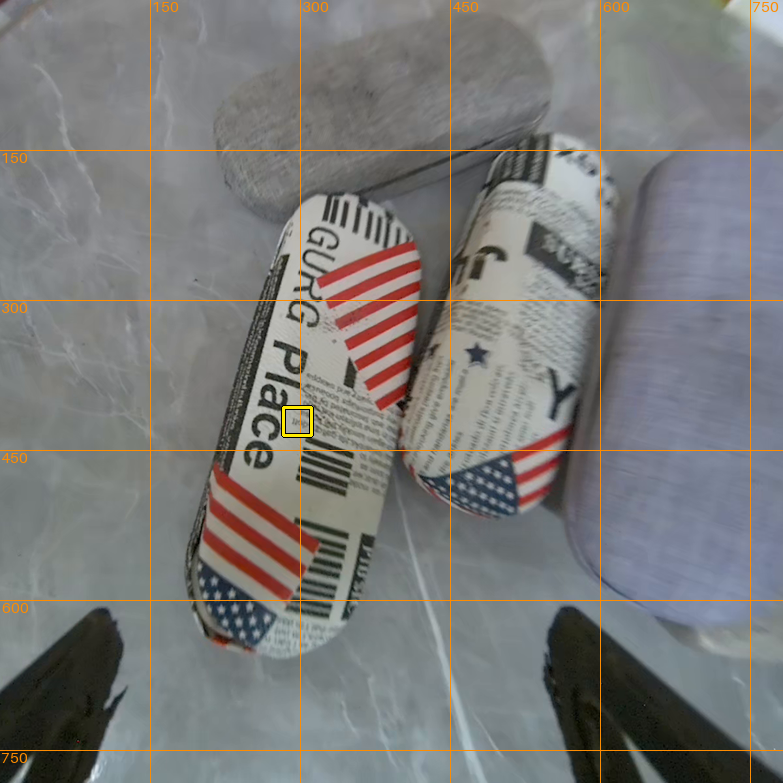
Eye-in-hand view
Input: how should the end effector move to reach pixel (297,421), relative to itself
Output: 0.011 metres to the left, 0.012 metres up and 0.065 metres forward to get there.
